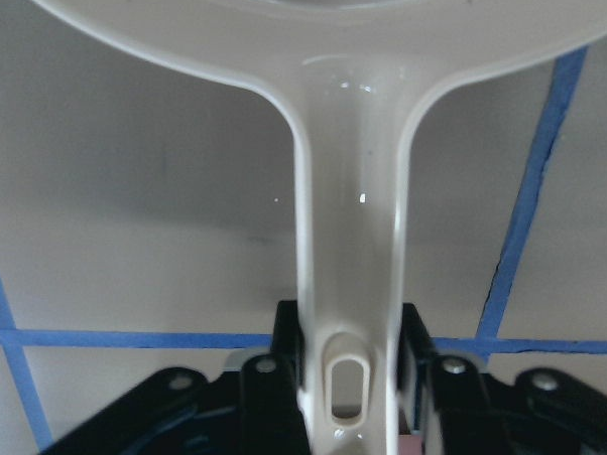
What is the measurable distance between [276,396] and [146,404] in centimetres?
2.6

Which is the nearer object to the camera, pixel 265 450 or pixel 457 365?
pixel 265 450

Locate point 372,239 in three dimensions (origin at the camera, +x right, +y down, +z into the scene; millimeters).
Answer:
(23, 4, 156)

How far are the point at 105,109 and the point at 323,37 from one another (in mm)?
86

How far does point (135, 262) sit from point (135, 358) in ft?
0.17

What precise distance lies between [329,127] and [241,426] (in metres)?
0.10

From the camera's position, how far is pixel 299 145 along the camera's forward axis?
0.459ft

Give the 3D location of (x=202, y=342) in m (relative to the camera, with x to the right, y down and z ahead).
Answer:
(-0.048, 0.054, 0.220)

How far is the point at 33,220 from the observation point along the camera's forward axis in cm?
19.3

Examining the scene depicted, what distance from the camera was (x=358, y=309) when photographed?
15.6 cm

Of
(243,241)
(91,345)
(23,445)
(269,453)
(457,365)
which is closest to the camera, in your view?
(269,453)

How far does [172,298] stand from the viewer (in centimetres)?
21.0

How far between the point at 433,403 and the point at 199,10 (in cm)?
12.9

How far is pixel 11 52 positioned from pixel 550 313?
0.25 metres

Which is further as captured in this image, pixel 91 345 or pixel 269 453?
pixel 91 345

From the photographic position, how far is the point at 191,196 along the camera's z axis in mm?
190

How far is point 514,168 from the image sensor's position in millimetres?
188

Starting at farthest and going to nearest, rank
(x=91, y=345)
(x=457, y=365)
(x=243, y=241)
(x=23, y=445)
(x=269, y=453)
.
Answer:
(x=23, y=445) > (x=91, y=345) > (x=243, y=241) > (x=457, y=365) > (x=269, y=453)

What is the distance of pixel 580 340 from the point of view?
0.23 meters

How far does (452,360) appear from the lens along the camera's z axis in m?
0.11

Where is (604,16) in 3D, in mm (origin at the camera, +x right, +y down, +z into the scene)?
(85, -60, 129)

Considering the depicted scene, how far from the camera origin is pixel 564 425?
9.4cm

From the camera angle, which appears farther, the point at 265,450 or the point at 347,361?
the point at 347,361
